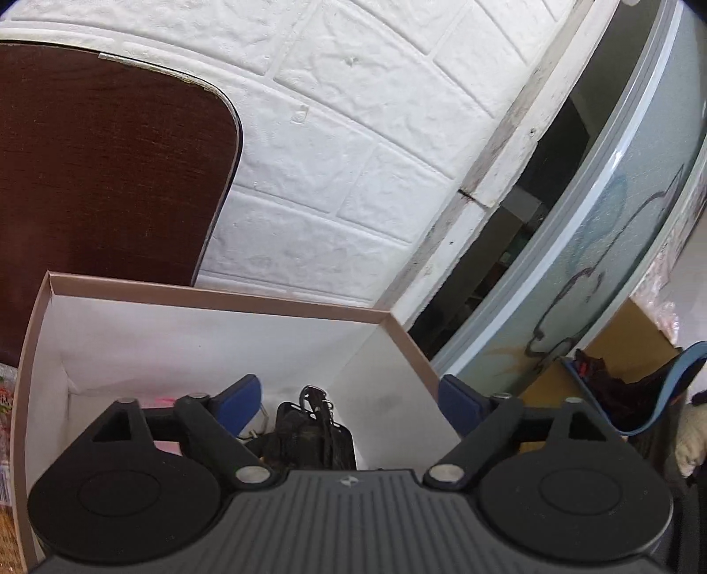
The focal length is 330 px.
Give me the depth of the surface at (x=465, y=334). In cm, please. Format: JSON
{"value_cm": 44.9}

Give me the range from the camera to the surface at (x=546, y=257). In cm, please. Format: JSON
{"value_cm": 37.6}

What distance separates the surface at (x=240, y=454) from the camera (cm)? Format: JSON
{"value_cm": 6.7}

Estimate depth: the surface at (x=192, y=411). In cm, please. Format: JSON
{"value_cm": 8.2}

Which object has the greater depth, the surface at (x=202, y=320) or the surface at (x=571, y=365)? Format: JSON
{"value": "surface at (x=571, y=365)"}

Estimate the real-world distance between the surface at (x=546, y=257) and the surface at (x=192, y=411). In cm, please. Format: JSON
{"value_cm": 43.3}

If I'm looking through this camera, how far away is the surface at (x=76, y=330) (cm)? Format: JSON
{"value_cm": 14.5}

